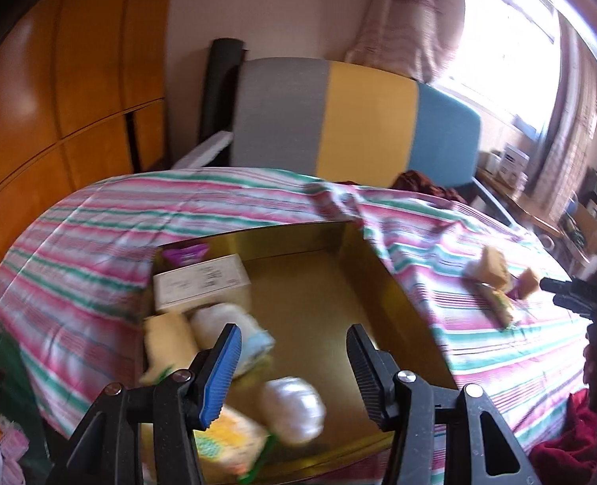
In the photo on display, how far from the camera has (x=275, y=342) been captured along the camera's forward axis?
0.26 metres

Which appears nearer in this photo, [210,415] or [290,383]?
[210,415]

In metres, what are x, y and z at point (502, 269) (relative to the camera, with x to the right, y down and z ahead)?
(0.368, 0.039, 0.322)

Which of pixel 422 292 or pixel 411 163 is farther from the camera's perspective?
pixel 411 163

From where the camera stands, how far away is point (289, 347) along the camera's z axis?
25.4cm

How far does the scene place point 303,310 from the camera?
0.29 m

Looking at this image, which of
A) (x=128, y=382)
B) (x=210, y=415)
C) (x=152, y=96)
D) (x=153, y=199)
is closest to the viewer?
(x=210, y=415)

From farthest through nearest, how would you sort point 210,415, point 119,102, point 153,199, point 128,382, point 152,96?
point 152,96
point 119,102
point 153,199
point 128,382
point 210,415

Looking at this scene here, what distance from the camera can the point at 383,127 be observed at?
0.92m

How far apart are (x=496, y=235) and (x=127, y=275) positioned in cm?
88.3

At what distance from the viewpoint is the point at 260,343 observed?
213 millimetres

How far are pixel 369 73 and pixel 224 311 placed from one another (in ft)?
3.54

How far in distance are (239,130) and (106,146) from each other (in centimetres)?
61.1

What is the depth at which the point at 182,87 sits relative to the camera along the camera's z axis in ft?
3.53

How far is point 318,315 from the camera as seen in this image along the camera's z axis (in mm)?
292

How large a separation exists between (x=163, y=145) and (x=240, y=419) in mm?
1463

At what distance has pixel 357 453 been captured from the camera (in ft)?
0.52

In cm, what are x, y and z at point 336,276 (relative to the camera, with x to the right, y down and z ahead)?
(5.5, 4.9, 34.5)

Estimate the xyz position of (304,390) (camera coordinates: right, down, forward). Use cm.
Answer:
(0.5, 12.8, 18.4)

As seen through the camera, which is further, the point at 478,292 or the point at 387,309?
the point at 478,292

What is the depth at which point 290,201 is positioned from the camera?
0.50 meters

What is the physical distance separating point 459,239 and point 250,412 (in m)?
0.54

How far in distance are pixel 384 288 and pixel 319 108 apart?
877mm
